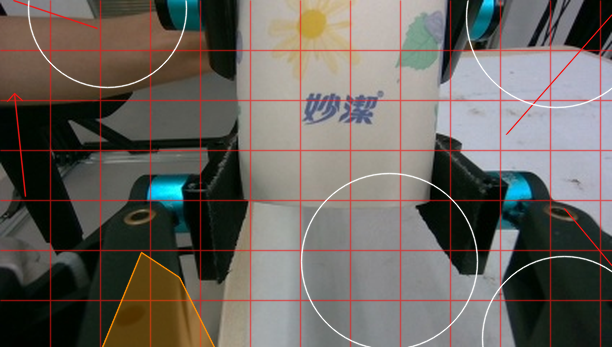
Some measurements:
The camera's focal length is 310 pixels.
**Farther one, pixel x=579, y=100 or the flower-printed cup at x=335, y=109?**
pixel x=579, y=100

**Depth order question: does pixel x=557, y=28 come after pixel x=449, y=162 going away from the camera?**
yes

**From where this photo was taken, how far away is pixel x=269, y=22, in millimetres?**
78

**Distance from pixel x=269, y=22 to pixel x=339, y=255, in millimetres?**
158

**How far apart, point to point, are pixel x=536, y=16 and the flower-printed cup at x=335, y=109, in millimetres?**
2185

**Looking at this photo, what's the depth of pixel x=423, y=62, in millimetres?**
80

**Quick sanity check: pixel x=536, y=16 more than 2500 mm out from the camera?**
no

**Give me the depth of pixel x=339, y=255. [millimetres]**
203

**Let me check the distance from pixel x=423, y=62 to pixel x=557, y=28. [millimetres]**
1439

